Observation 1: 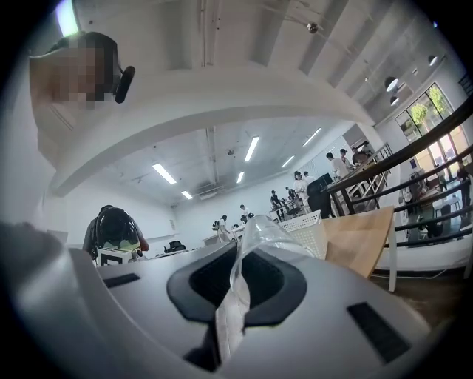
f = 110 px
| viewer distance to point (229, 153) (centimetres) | 305 |
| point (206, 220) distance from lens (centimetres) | 561 |
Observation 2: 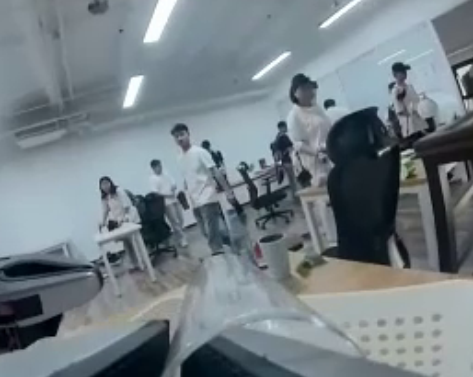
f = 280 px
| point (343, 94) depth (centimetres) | 518 |
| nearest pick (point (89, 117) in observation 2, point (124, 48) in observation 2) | point (124, 48) in observation 2 |
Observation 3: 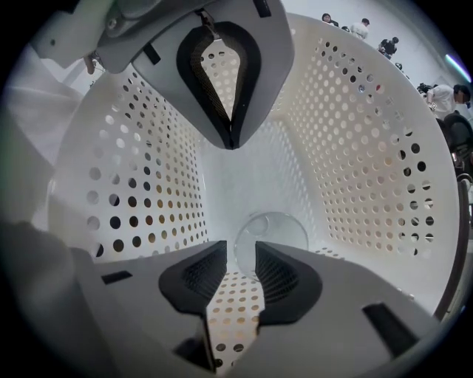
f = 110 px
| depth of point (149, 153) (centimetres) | 11 |
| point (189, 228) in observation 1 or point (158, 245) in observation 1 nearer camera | point (158, 245) in observation 1 |
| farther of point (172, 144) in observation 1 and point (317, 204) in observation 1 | point (172, 144) in observation 1 |
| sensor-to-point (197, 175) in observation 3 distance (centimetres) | 22 |
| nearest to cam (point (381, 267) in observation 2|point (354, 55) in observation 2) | point (381, 267) in observation 2 |
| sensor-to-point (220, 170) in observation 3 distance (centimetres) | 24 |
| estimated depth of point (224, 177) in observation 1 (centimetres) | 592 |
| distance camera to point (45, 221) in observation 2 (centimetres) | 441 |
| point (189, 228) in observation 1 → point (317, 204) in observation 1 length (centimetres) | 588 |
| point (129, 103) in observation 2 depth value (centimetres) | 463 |
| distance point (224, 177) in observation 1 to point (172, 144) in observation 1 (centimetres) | 354 |
